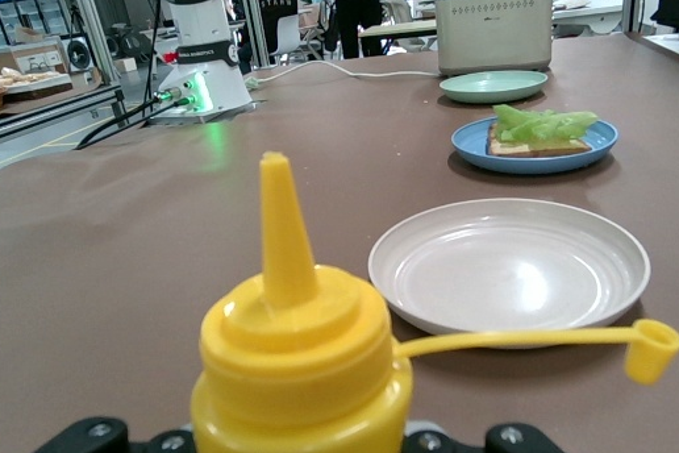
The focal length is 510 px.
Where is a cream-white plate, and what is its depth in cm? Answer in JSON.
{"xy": [492, 265], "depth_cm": 40.3}
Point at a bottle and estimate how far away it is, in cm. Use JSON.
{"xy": [301, 394], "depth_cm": 8.8}
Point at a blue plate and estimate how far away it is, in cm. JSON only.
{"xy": [471, 137], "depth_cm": 67.9}
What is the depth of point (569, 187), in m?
0.540
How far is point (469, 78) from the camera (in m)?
1.038
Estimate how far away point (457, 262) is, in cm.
41.4
